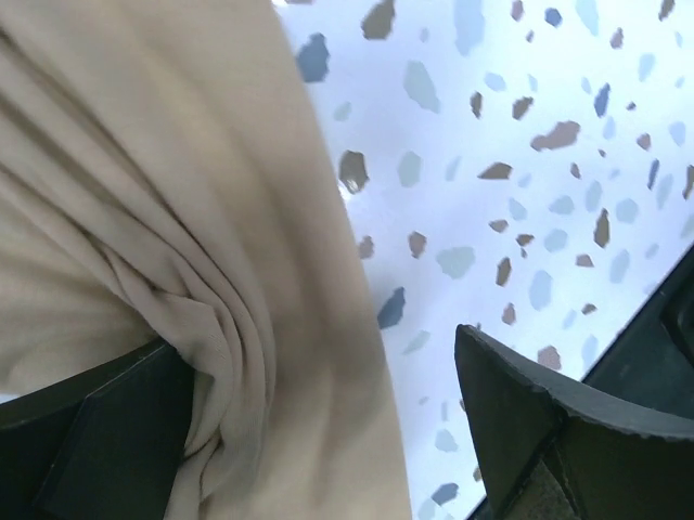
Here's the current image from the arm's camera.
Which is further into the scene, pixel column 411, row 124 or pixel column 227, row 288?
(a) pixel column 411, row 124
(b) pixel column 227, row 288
a
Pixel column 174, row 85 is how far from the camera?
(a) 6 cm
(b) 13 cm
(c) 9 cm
b
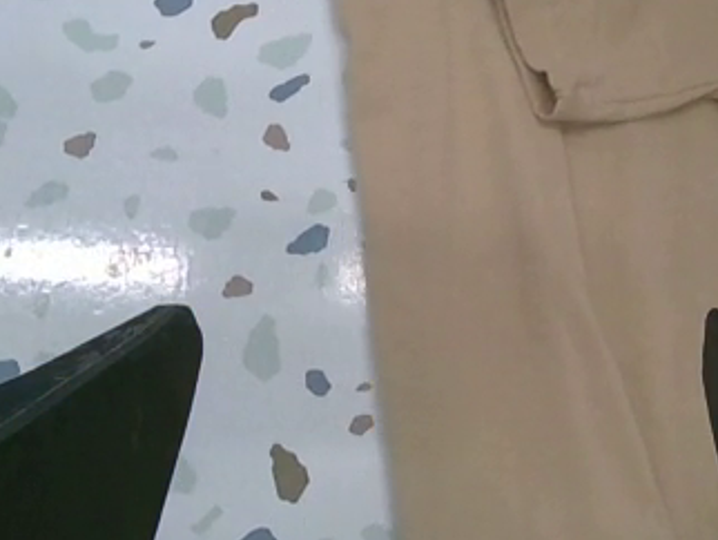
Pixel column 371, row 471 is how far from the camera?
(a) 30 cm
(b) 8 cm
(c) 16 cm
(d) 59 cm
a
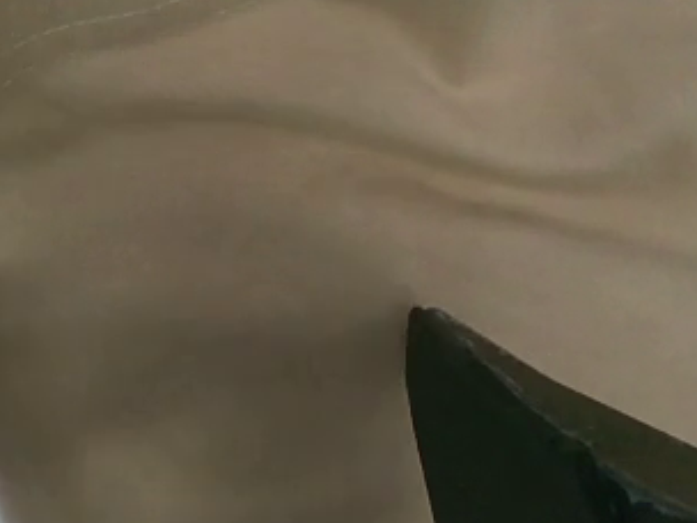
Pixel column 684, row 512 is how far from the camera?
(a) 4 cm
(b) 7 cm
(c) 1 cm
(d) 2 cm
b
